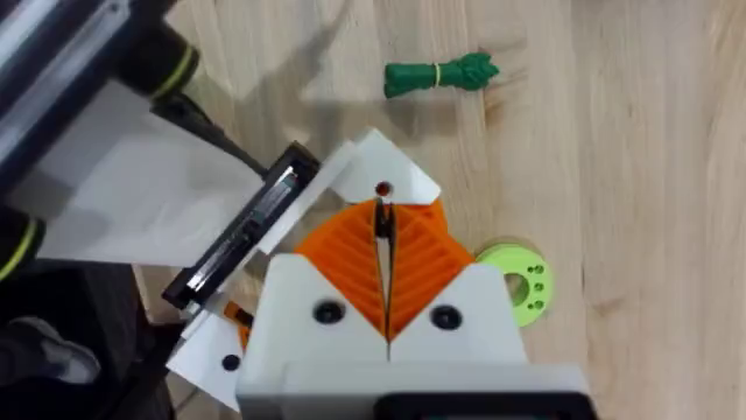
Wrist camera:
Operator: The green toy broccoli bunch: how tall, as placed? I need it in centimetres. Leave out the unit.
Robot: 2.4
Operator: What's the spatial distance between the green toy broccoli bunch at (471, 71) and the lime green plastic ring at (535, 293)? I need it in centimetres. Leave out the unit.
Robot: 22.7
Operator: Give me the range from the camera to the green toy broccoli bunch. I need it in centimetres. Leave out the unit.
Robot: 37.5
